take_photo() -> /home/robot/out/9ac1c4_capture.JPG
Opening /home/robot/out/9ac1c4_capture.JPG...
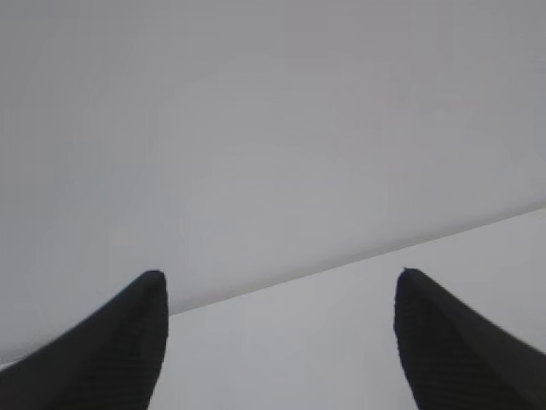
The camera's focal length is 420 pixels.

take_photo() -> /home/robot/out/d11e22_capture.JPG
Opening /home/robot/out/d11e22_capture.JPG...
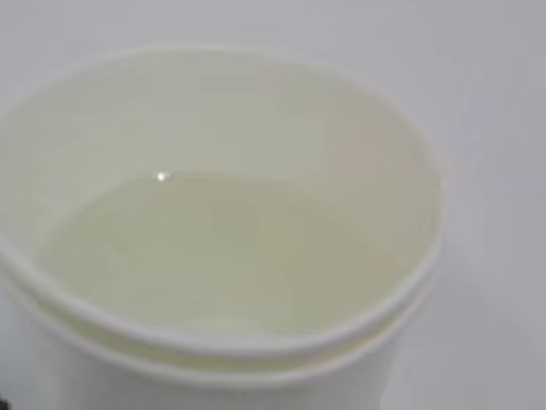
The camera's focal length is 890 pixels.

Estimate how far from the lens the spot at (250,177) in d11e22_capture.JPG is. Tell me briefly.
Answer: About 26.2 cm.
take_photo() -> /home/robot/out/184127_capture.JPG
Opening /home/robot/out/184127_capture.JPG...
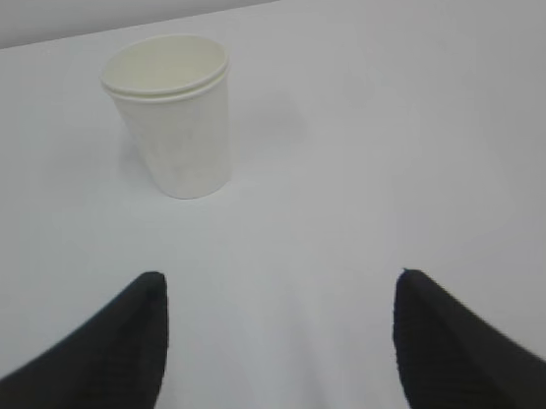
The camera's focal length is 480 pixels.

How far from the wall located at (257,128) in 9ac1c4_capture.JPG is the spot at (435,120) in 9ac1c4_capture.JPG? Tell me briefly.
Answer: Straight line: 23.9 cm.
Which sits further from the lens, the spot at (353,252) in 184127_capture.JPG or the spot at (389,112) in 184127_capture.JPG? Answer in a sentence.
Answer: I think the spot at (389,112) in 184127_capture.JPG.
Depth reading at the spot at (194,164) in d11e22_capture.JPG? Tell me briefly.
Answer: Close to 26.6 cm.
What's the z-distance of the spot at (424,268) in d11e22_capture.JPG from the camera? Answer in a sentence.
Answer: The depth is 23.2 cm.
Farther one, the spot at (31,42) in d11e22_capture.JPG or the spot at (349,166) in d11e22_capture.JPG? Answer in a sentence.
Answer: The spot at (31,42) in d11e22_capture.JPG is further.
